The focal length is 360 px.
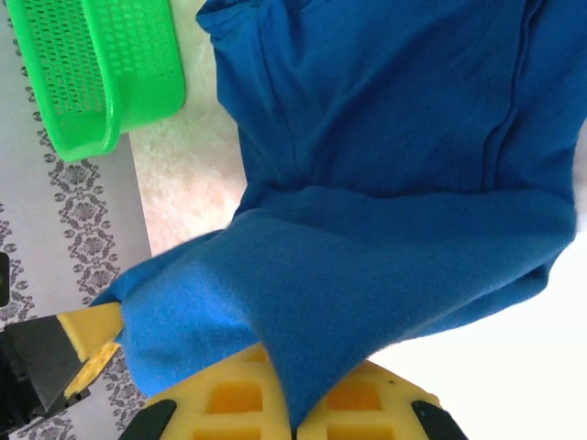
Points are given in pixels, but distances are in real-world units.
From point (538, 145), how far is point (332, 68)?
0.452 ft

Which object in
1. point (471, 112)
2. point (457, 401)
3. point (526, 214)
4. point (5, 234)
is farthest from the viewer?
point (5, 234)

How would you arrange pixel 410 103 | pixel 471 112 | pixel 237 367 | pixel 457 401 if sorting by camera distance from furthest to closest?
pixel 457 401
pixel 410 103
pixel 471 112
pixel 237 367

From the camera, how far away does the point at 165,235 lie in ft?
1.778

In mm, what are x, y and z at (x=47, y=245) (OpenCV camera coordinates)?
(-377, 33, 546)

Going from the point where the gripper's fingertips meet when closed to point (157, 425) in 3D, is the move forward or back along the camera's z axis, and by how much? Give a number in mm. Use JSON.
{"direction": "back", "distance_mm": 36}

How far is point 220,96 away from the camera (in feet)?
1.082

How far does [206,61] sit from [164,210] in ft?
0.781

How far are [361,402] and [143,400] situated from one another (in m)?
0.771

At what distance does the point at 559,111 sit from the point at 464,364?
167mm

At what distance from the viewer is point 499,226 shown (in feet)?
0.566

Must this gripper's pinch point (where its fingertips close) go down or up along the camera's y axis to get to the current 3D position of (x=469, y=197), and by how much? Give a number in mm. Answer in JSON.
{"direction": "up", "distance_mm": 50}

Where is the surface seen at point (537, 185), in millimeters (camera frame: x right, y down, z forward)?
(123, -19, 180)

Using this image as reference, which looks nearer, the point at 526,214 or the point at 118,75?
the point at 526,214

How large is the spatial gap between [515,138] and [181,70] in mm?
338

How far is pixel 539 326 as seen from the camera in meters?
0.204

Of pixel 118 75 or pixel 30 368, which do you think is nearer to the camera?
pixel 30 368

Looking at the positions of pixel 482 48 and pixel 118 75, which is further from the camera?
pixel 118 75

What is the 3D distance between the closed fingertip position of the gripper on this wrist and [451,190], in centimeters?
16.1

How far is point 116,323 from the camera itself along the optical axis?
0.245m

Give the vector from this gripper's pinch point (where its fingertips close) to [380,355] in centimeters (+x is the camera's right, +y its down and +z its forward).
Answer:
(7.1, 7.3, 20.3)

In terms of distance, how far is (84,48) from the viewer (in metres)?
0.486

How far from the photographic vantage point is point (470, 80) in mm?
193

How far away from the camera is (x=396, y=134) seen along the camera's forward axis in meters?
0.230

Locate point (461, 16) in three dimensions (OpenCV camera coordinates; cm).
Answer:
(8.9, -11.0, 18.8)

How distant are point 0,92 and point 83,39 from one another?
13.0 cm

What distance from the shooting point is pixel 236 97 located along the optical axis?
32.1 cm
